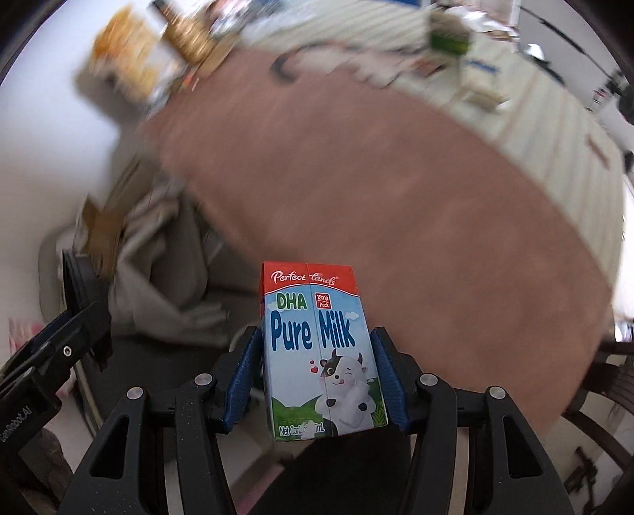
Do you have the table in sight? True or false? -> true
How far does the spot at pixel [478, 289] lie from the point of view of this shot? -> 7.7 inches
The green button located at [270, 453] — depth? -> not in view
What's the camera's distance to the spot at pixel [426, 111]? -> 9.3 inches
